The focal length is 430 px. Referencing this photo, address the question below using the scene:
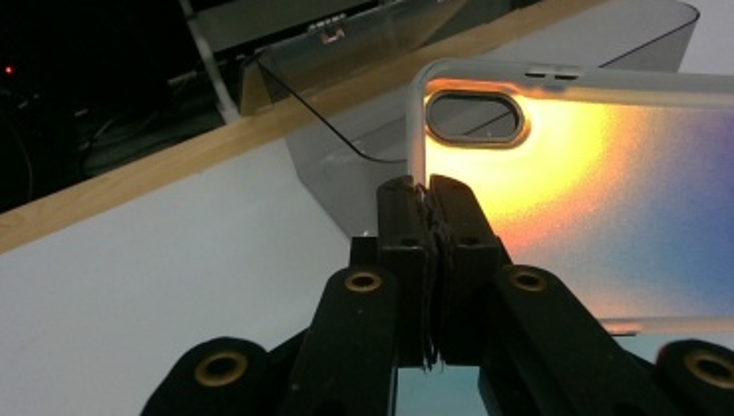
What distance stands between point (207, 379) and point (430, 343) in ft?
0.138

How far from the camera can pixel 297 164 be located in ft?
1.029

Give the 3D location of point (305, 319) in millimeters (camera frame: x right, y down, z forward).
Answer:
(-35, 63, 246)

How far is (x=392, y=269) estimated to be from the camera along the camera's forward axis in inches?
3.05

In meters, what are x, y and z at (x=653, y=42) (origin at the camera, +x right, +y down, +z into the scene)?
(0.152, -0.088, 0.221)

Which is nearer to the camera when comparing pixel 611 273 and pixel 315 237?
pixel 611 273

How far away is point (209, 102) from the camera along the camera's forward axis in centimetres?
181.7

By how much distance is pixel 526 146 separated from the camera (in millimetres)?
115

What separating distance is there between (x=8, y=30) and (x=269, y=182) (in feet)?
5.456

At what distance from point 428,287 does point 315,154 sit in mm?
186

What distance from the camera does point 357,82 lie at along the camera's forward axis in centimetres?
34.7

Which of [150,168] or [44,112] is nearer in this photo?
[150,168]

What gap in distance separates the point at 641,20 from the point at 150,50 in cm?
152.4

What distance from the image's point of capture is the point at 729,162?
10.3 centimetres

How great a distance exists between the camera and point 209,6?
152.1 centimetres

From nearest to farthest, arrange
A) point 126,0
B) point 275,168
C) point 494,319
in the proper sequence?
point 494,319 → point 275,168 → point 126,0

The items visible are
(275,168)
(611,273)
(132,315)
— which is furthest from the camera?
(275,168)

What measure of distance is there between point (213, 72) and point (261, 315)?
150.8 centimetres

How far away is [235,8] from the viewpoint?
60.33 inches

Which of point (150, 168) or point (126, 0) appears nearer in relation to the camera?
point (150, 168)

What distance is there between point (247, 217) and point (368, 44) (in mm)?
161

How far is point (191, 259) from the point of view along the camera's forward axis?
293 mm

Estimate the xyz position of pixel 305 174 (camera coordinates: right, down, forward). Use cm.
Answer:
(-4.3, -2.4, 30.5)
